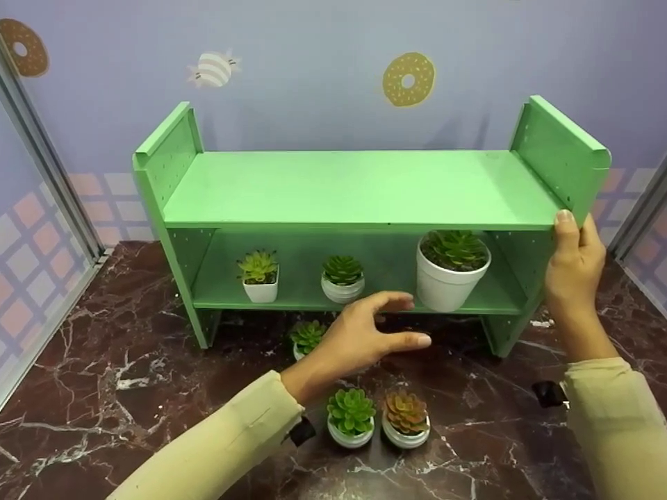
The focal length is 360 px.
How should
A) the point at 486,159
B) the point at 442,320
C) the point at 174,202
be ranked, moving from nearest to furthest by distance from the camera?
the point at 174,202
the point at 486,159
the point at 442,320

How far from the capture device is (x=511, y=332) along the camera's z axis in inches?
22.57

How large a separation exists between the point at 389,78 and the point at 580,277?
17.00 inches

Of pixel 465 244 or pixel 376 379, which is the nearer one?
pixel 465 244

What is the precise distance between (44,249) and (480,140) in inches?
35.25

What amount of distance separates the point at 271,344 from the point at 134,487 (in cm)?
32.1

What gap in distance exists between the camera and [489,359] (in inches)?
24.61

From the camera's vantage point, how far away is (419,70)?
640mm

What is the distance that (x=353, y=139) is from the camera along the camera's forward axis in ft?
2.31

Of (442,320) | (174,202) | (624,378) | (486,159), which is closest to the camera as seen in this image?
(624,378)

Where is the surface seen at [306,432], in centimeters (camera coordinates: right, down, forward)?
(-3.2, 21.1, 41.6)

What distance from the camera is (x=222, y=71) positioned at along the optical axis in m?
0.62

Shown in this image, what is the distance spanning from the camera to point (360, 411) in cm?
47.5

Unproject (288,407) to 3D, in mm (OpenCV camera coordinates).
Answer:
(-46, 159, 361)

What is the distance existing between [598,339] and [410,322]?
300mm

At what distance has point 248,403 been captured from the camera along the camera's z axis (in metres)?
0.36

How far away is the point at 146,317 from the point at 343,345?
1.487 ft

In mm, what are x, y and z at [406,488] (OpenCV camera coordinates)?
(91, 302, 465)

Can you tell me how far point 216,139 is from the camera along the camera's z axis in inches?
27.74

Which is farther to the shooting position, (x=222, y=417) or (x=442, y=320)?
(x=442, y=320)

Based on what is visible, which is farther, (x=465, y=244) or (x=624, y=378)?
(x=465, y=244)

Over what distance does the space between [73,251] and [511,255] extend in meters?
0.90

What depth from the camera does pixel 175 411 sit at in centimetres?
52.4
